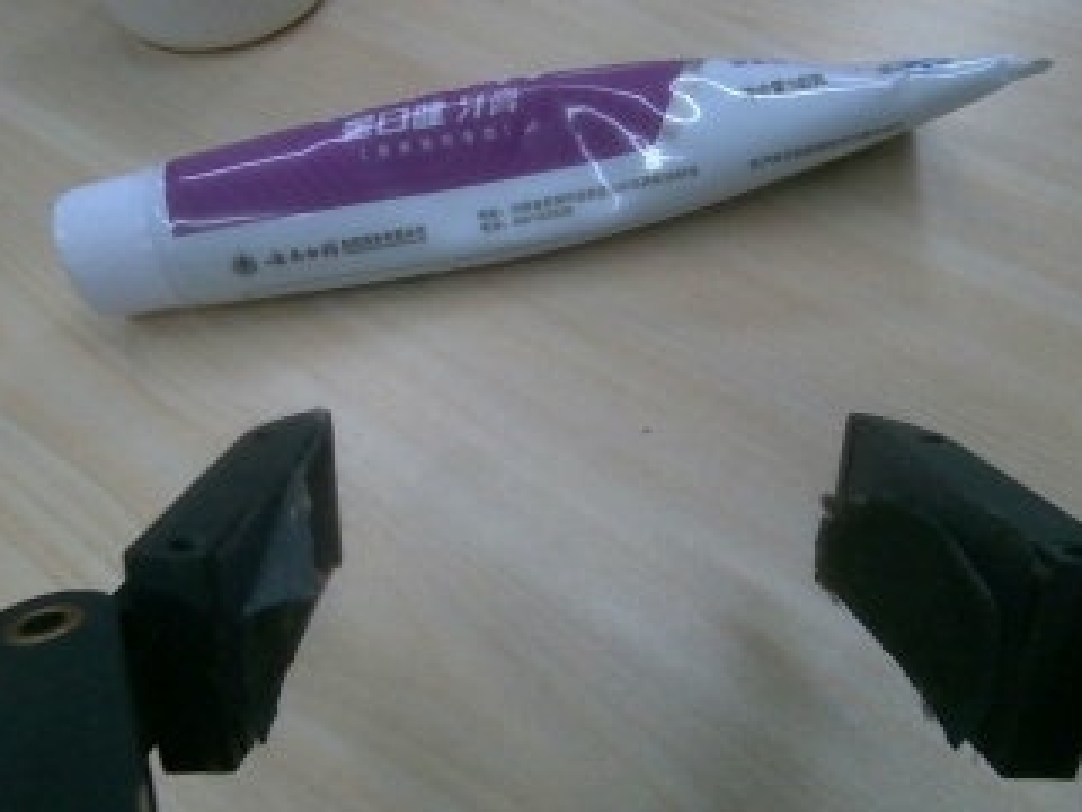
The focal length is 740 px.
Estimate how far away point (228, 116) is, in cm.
20.0
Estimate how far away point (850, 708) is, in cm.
11.4
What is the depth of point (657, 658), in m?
0.120
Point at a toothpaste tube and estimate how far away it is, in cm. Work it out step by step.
Location: (485, 174)
Opposite edges: (64, 263), (1026, 57)
Apparent size = √((1026 - 64)² + (263 - 57)²) = 984 px
Actual size ≈ 19.4 cm
Depth = focal length · actual size / apparent size = 740 · 19.4 / 984 = 14.6 cm
